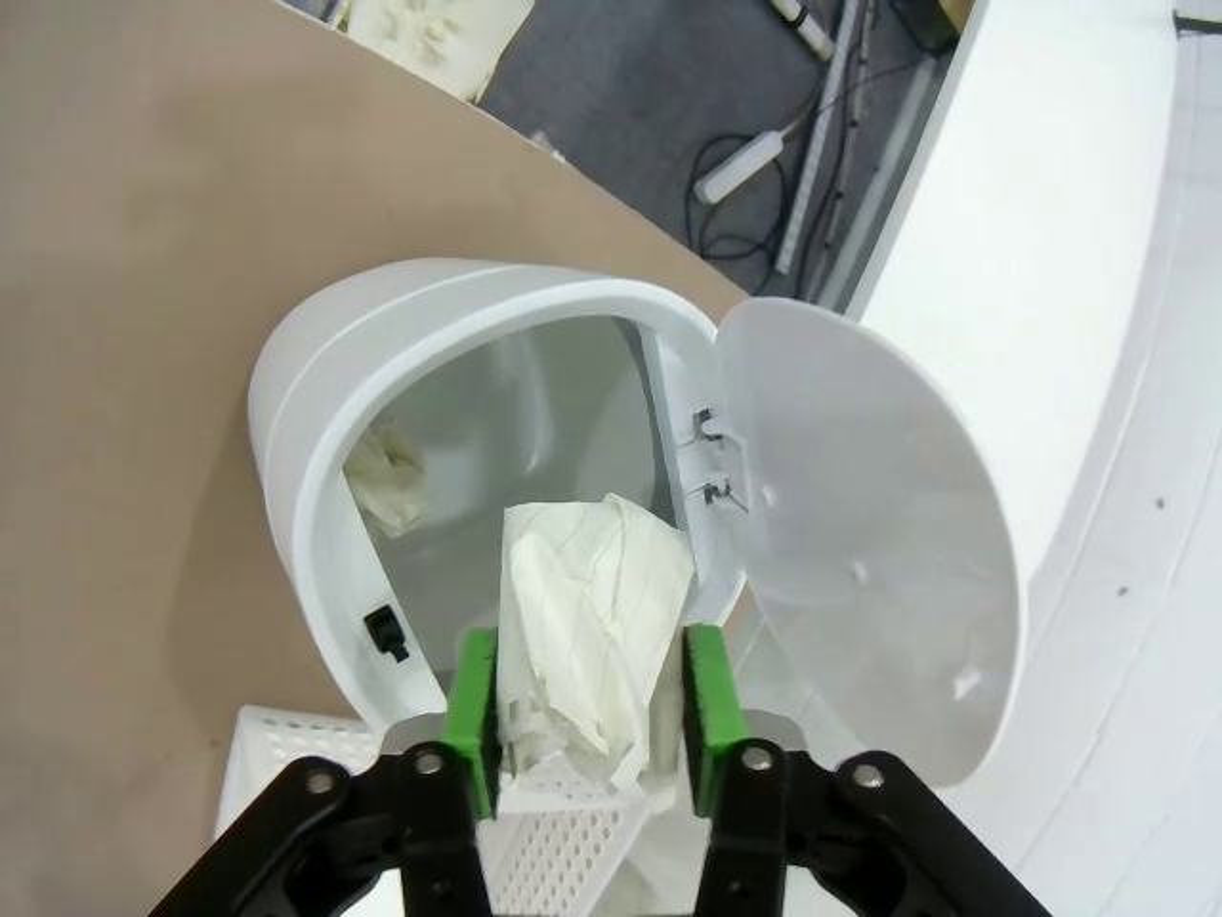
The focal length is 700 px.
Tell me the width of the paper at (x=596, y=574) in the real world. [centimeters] 3.3 cm.
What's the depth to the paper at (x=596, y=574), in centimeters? 13.1 cm.
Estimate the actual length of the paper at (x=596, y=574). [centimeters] 5.3 cm.
